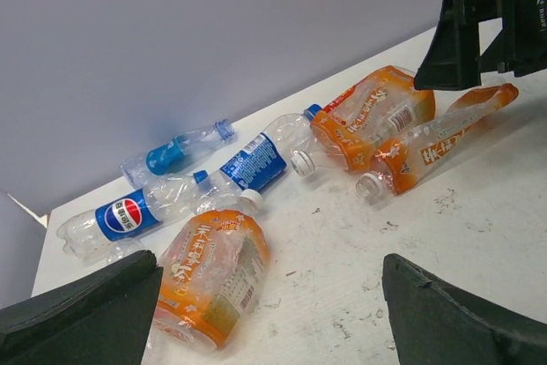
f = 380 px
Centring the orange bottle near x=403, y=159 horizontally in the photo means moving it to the left.
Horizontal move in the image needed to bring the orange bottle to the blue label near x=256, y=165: left.
